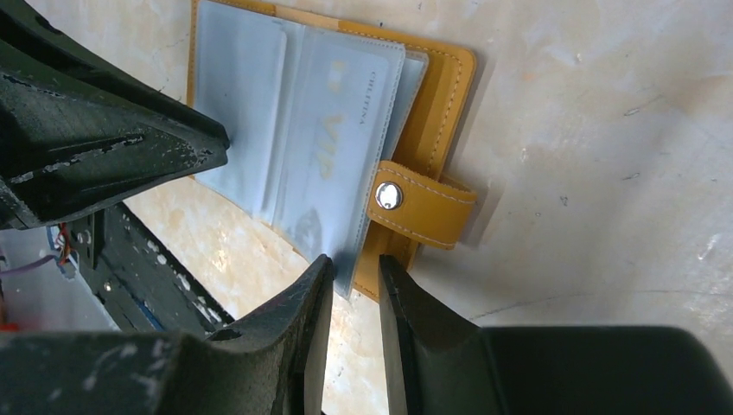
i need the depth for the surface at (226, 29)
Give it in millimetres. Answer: 176 mm
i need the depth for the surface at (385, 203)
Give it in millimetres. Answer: 128 mm
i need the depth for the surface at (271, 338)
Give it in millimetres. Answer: 69 mm
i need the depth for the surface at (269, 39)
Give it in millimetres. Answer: 161 mm
